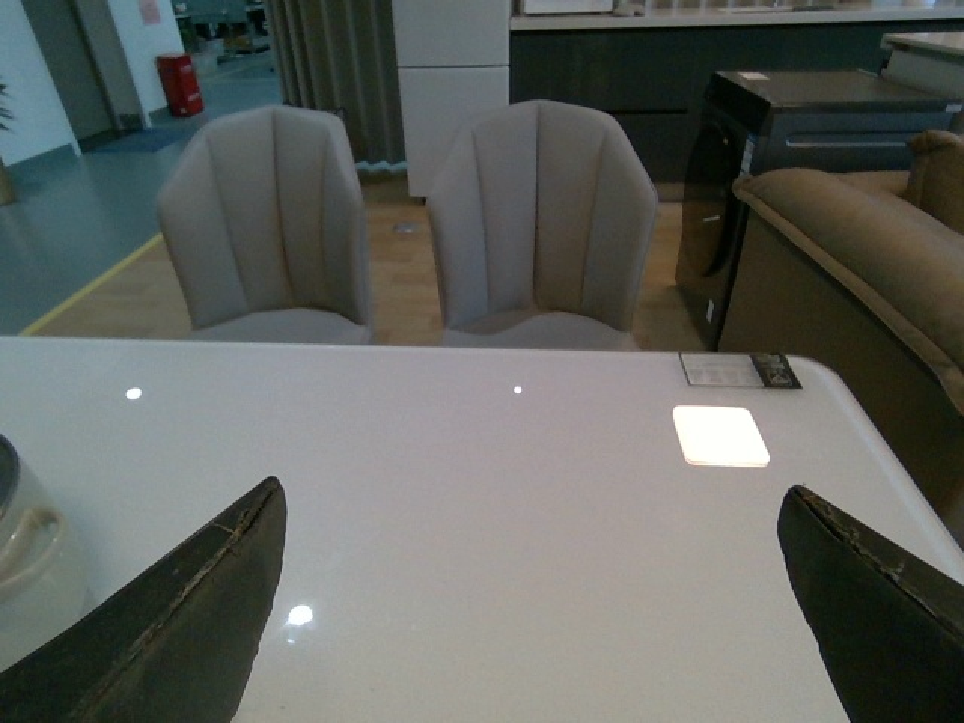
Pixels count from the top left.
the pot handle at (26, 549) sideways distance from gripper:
left by 30.2 cm
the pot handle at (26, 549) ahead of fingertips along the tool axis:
19.5 cm
